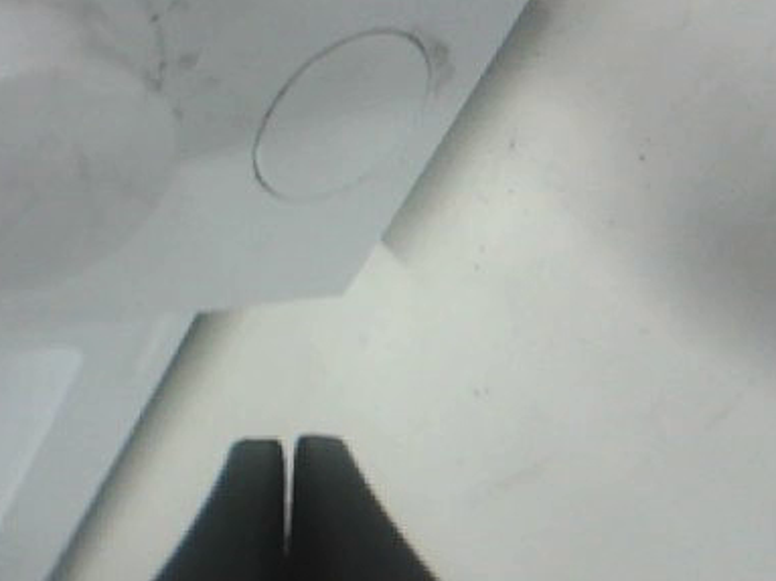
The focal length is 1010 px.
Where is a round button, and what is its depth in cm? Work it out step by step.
Location: (343, 112)
Edge pixels: (269, 189), (416, 43)
Apparent span = √((416 - 269)² + (189 - 43)²) = 207 px
Actual span ≈ 3.4 cm
Distance = focal length × actual span / apparent span = 1010 × 3.4 / 207 = 16.6 cm
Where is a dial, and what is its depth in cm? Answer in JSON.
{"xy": [17, 177], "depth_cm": 11.6}
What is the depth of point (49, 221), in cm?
12.4
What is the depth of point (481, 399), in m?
0.206
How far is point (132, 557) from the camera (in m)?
0.303
